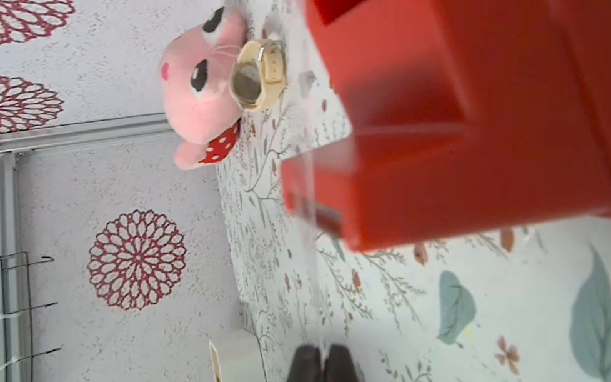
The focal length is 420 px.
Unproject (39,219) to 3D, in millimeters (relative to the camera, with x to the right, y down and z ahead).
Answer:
(-482, 42, 798)

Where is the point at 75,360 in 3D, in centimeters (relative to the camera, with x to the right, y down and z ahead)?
(-38.6, 26.1, 77.0)

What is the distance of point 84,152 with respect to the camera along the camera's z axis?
0.844 metres

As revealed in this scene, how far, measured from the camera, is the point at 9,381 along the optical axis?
0.716 metres

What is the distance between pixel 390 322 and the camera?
0.721ft

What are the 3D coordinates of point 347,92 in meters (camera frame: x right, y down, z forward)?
(0.011, -0.025, 0.107)

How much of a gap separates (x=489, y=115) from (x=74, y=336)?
2.816 ft

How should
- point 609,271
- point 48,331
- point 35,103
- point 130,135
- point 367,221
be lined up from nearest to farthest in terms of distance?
1. point 367,221
2. point 609,271
3. point 35,103
4. point 48,331
5. point 130,135

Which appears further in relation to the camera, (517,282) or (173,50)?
(173,50)

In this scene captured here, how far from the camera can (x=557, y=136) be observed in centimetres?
7.5

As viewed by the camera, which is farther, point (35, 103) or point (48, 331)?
point (48, 331)

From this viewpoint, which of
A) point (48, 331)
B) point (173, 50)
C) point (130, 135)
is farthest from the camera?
point (130, 135)

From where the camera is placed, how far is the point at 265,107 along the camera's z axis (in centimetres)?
32.6

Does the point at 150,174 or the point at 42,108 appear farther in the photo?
the point at 150,174

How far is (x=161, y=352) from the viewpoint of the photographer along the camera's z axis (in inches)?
31.74

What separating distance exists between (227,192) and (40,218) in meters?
0.363

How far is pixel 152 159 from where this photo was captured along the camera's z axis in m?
0.876

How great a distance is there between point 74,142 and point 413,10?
2.920ft

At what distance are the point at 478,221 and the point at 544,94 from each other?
0.082ft

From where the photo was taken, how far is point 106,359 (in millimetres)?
782

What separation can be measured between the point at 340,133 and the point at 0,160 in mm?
788

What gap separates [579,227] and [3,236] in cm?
87.7

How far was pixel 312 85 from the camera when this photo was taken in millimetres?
260
